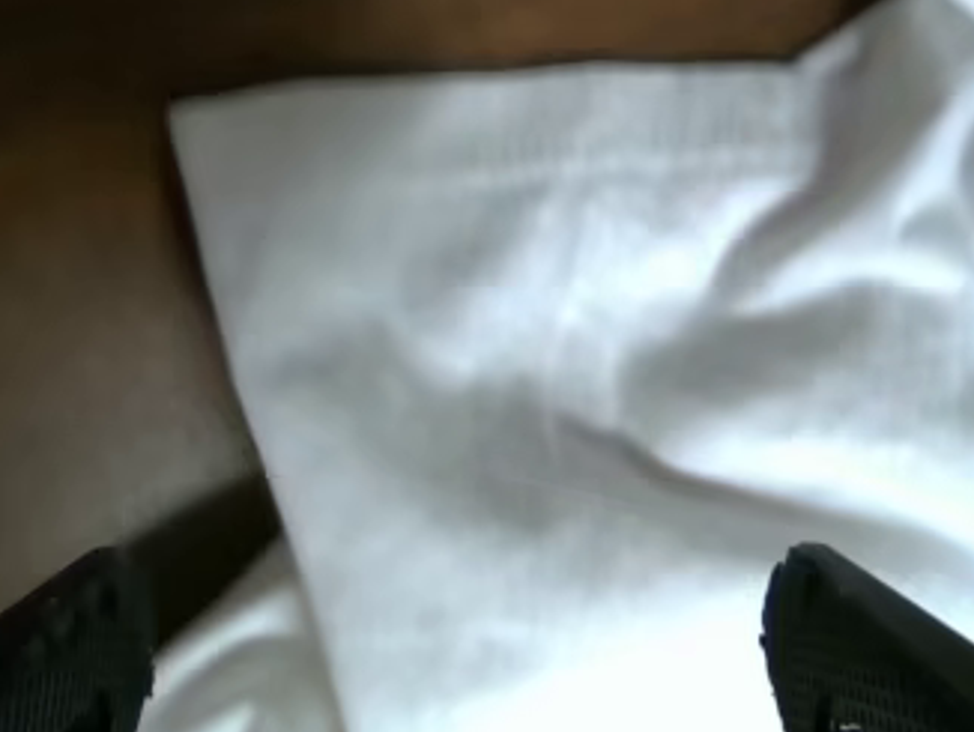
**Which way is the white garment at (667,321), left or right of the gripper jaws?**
Hmm, right.

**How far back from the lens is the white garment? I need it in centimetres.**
About 18.2 centimetres from the camera.

